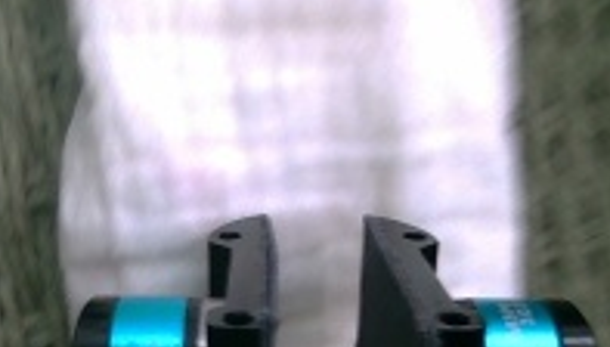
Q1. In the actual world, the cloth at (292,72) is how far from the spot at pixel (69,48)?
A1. My estimate is 41mm.

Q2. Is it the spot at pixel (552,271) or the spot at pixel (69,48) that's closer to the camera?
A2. Closer: the spot at pixel (69,48)

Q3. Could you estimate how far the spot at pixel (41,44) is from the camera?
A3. About 117mm from the camera.

